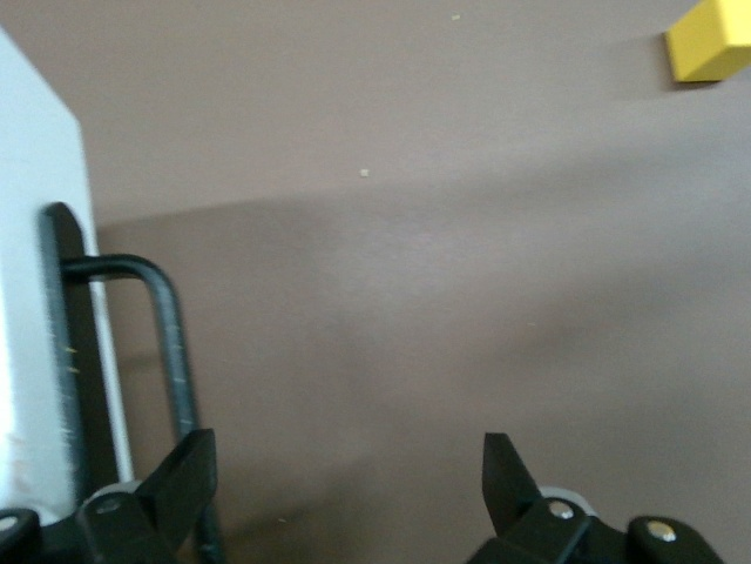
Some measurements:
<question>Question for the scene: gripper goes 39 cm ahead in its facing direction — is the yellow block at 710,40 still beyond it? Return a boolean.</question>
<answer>False</answer>
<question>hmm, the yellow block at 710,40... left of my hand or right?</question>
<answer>Right, that's it.</answer>
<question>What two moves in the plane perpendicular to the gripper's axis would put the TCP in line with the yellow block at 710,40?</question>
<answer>The gripper should go 26.0 cm right and 23.2 cm up.</answer>
